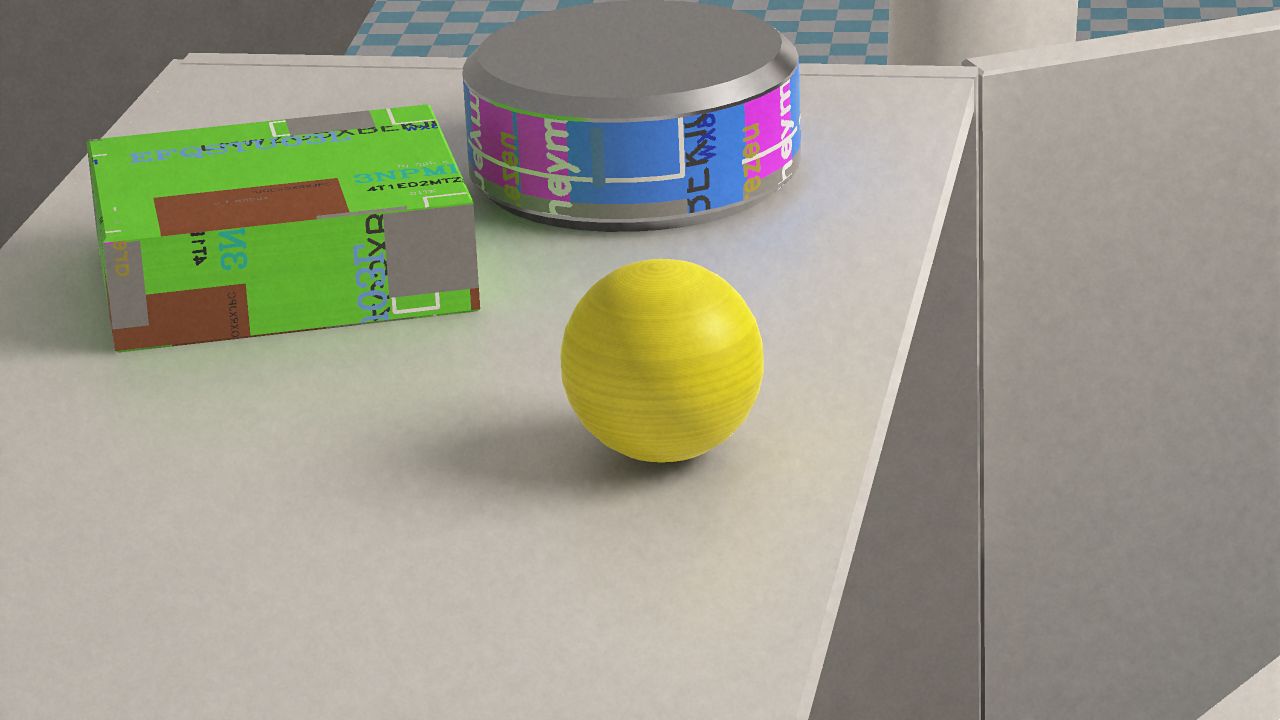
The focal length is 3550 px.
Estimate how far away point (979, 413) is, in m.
1.015
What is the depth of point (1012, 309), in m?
1.004
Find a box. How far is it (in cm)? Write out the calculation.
Location: (281, 227)
Endpoints: (98, 246), (473, 205)
Size in pixels = √((473 - 98)² + (246 - 205)²) = 377 px
Actual size ≈ 8.6 cm
Distance = focal length · actual size / size in pixels = 3550 · 8.6 / 377 = 81.0 cm
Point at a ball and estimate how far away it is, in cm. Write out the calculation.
Location: (662, 360)
Endpoints: (662, 259), (662, 461)
Size in pixels = 461 - 259 = 202 px
Actual size ≈ 4.2 cm
Distance = focal length · actual size / size in pixels = 3550 · 4.2 / 202 = 73.8 cm
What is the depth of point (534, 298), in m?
0.838
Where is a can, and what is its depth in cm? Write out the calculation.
Location: (632, 115)
Endpoints: (466, 126), (799, 105)
Size in pixels = √((799 - 466)² + (126 - 105)²) = 334 px
Actual size ≈ 8.3 cm
Distance = focal length · actual size / size in pixels = 3550 · 8.3 / 334 = 88.2 cm
